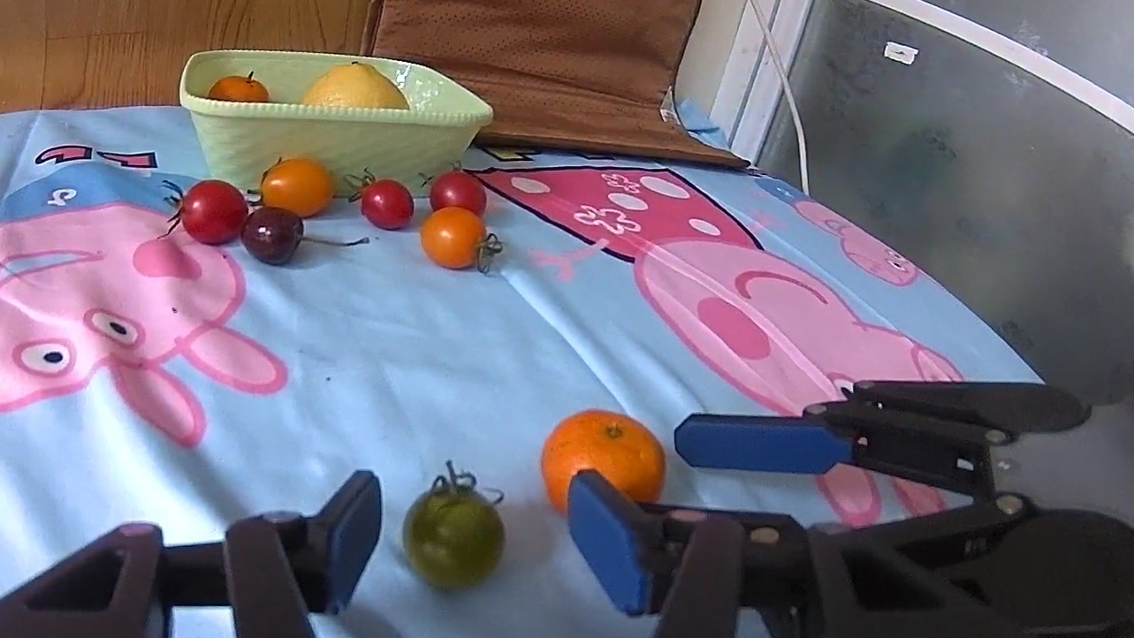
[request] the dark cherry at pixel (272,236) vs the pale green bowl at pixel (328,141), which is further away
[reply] The pale green bowl.
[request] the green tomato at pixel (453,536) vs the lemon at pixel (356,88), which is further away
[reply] The lemon.
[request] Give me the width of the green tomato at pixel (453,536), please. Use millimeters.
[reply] About 25 mm.
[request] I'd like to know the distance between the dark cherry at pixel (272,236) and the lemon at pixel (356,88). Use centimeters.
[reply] About 11.9 cm.
